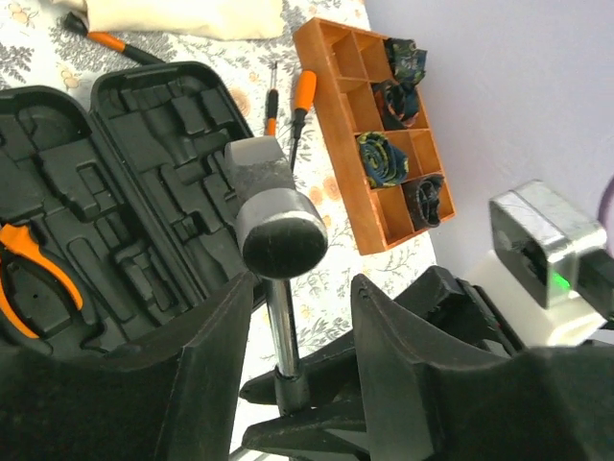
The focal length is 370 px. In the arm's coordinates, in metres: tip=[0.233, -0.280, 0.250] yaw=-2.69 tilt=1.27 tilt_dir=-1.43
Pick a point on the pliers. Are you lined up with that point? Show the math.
Pliers: pixel (17, 244)
Spot straight below the gripper: (112, 309)
Gap right in the image ~ -0.072 m
Gap up in the image ~ 0.042 m
Image right, in the arm's axes = (cos(yaw), sin(yaw)) = (cos(-2.69), sin(-2.69)) = (-0.900, -0.436)
Image up, in the arm's axes = (-sin(yaw), cos(yaw)) = (0.436, -0.900)
Move = gap right * image right + gap up * image up = -0.072 * (-0.900, -0.436) + 0.042 * (0.436, -0.900) = (0.083, -0.006) m
Goal = tip + move = (0.233, -0.280) + (0.083, -0.006) = (0.316, -0.286) m
Length of the move = sqrt(0.083**2 + (-0.006)**2) = 0.083 m
Lined up (within 0.02 m)? 0.083 >= 0.02, so no
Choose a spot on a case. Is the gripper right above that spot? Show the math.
Case: pixel (120, 189)
Spot straight below the gripper: (112, 309)
Gap right in the image ~ -0.012 m (measured parallel to the ground, though from here the point appears right of the landing spot)
Gap up in the image ~ 0.098 m
Image right, in the arm's axes = (cos(yaw), sin(yaw)) = (cos(-2.69), sin(-2.69)) = (-0.900, -0.436)
Image up, in the arm's axes = (-sin(yaw), cos(yaw)) = (0.436, -0.900)
Move = gap right * image right + gap up * image up = -0.012 * (-0.900, -0.436) + 0.098 * (0.436, -0.900) = (0.054, -0.083) m
Goal = tip + move = (0.233, -0.280) + (0.054, -0.083) = (0.287, -0.363) m
Length of the move = sqrt(0.054**2 + (-0.083)**2) = 0.099 m
Lined up (within 0.02 m)? 0.099 >= 0.02, so no
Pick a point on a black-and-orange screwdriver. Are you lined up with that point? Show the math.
Black-and-orange screwdriver: pixel (305, 86)
Spot straight below the gripper: (112, 309)
Gap right in the image ~ 0.207 m
Gap up in the image ~ 0.314 m
Image right, in the arm's axes = (cos(yaw), sin(yaw)) = (cos(-2.69), sin(-2.69)) = (-0.900, -0.436)
Image up, in the arm's axes = (-sin(yaw), cos(yaw)) = (0.436, -0.900)
Move = gap right * image right + gap up * image up = 0.207 * (-0.900, -0.436) + 0.314 * (0.436, -0.900) = (-0.049, -0.373) m
Goal = tip + move = (0.233, -0.280) + (-0.049, -0.373) = (0.184, -0.653) m
Length of the move = sqrt((-0.049)**2 + (-0.373)**2) = 0.376 m
Lined up (within 0.02 m)? 0.376 >= 0.02, so no
